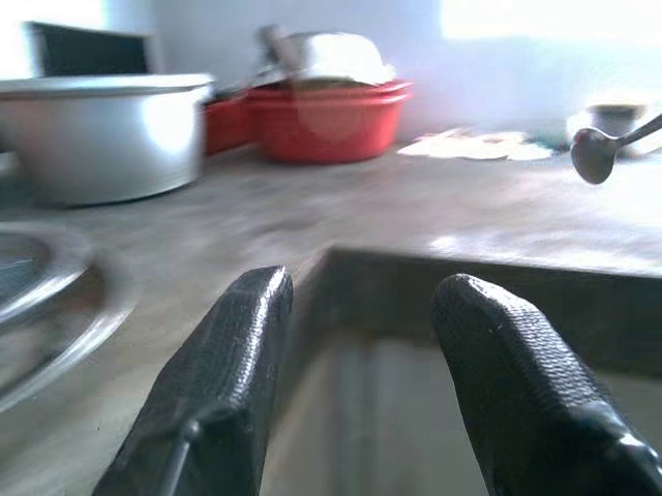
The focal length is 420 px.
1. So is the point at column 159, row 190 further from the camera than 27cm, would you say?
Yes
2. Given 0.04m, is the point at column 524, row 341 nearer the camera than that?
No
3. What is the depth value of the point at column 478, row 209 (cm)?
39.0cm
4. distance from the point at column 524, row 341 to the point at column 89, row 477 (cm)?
13.8cm
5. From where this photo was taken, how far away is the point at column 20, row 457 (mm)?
137mm
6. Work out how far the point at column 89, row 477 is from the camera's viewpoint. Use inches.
5.1in
